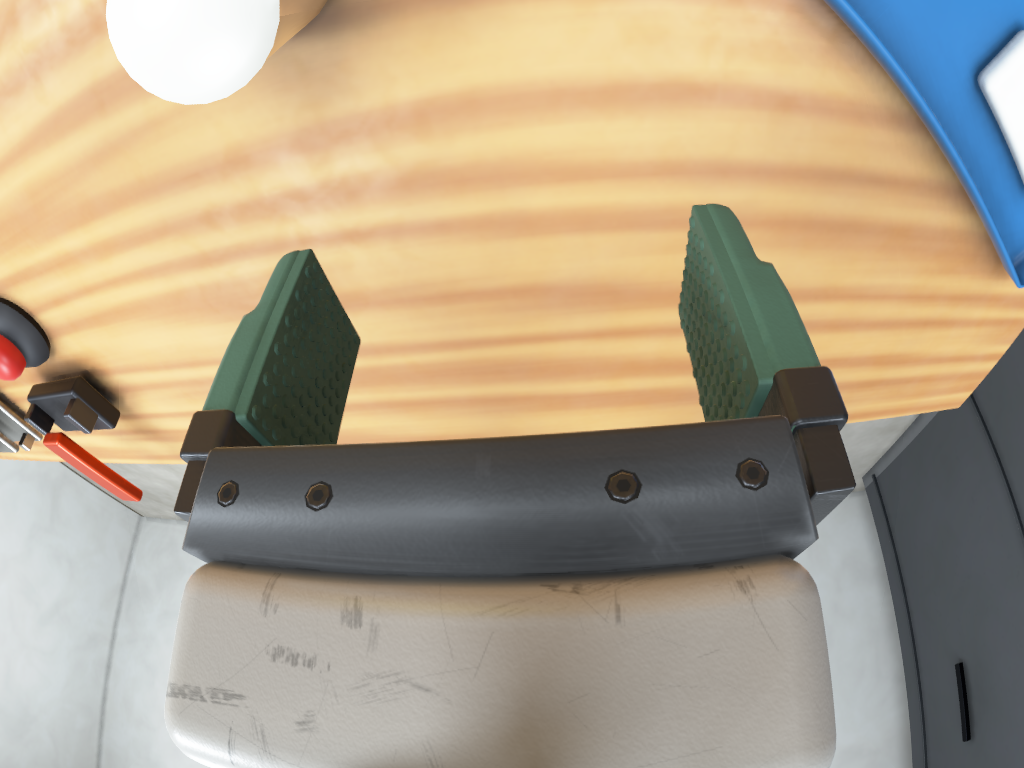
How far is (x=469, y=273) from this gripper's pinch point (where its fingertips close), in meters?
0.215

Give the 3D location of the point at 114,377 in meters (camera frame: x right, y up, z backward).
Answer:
(-0.447, 0.007, -0.439)

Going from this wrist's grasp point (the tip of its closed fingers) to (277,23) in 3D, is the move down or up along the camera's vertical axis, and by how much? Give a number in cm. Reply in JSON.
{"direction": "up", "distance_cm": 9.9}

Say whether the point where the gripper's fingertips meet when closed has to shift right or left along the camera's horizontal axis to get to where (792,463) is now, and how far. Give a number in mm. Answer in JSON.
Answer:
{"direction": "right", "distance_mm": 40}

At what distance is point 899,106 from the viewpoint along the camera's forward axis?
0.670 ft

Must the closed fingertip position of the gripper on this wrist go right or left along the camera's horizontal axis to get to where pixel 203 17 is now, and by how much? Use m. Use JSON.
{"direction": "left", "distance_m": 0.107}

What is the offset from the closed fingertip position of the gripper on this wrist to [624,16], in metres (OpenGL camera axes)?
(0.056, 0.150, -0.064)

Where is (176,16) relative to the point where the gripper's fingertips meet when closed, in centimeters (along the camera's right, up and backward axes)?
(-11.9, 10.4, 1.2)

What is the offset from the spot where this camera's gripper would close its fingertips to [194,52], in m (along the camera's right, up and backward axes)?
(-0.115, 0.095, -0.002)

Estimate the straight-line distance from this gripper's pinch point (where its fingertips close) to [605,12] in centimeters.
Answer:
17.0

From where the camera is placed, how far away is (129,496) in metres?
0.511

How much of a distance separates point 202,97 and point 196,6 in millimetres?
40

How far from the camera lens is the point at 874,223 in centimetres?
27.8

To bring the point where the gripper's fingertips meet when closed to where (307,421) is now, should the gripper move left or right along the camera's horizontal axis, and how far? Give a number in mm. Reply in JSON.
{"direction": "left", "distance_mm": 47}

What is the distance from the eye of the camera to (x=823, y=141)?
23.5cm

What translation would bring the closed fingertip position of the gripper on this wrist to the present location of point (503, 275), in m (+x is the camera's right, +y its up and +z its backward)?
(-0.004, 0.046, -0.210)

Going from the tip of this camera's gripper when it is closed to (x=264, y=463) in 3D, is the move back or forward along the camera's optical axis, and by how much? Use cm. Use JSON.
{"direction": "back", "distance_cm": 5.5}

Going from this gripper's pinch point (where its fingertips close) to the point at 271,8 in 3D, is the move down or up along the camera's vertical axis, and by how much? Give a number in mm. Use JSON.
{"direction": "up", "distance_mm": 102}

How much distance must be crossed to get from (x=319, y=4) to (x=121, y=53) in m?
0.093

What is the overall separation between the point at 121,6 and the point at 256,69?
0.066 m
